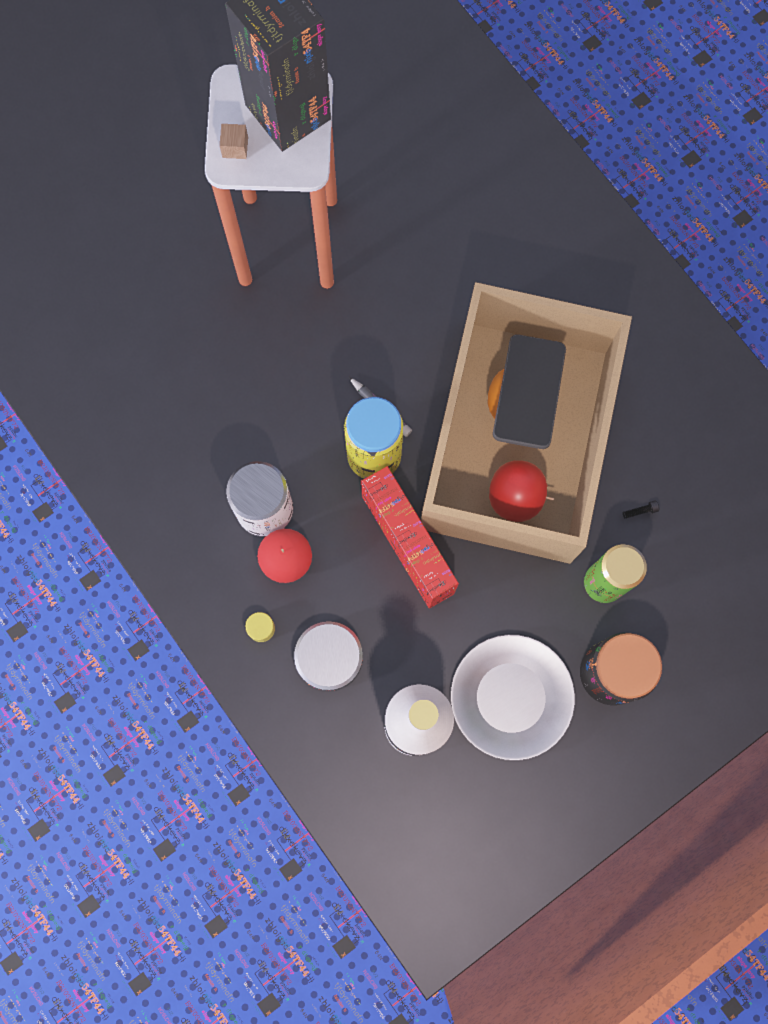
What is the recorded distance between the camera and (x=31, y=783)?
6.937 ft

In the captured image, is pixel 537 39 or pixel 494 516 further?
pixel 537 39

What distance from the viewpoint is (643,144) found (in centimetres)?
237.6

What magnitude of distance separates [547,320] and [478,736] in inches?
21.14

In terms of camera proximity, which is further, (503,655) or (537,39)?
(537,39)

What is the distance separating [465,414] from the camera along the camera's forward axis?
159.9 cm

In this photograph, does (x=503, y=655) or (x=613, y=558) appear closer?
(x=613, y=558)

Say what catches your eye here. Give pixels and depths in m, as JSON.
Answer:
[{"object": "plate", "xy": [512, 697], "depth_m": 1.520}]

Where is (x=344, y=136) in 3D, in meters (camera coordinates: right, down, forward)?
(-0.055, -0.525, 1.685)

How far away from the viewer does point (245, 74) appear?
1.281m

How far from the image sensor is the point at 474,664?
1519 mm

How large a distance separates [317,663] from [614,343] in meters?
0.554

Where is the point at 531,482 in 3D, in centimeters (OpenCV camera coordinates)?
(18.4, -3.7, 150.1)

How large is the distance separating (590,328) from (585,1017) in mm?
826

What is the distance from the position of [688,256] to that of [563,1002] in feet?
4.722

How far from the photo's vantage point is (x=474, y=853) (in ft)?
4.871

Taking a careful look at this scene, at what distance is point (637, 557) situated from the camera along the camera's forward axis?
4.681 ft

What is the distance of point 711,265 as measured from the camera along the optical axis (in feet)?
7.624
